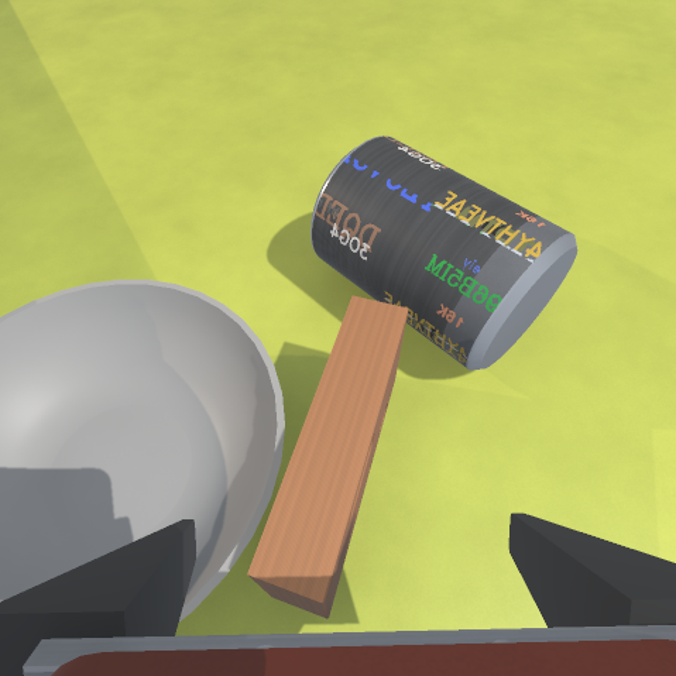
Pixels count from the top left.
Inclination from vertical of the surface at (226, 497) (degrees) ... 50
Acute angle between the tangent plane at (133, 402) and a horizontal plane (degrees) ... 3
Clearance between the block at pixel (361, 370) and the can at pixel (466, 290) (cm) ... 1.5
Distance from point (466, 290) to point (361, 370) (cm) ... 5.8
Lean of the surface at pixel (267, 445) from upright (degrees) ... 27
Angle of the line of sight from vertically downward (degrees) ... 34
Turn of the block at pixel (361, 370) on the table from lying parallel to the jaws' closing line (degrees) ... 70
